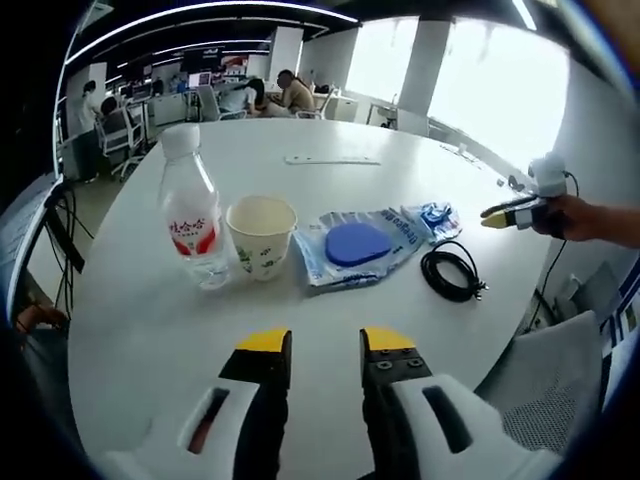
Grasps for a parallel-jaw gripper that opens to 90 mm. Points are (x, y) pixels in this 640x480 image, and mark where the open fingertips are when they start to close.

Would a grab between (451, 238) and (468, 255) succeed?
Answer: No

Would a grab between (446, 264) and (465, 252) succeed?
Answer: Yes

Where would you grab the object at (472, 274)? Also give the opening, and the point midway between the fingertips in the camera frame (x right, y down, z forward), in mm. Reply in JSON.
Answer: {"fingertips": [[461, 272], [462, 252]], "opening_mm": 60, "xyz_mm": [243, 43, 318]}

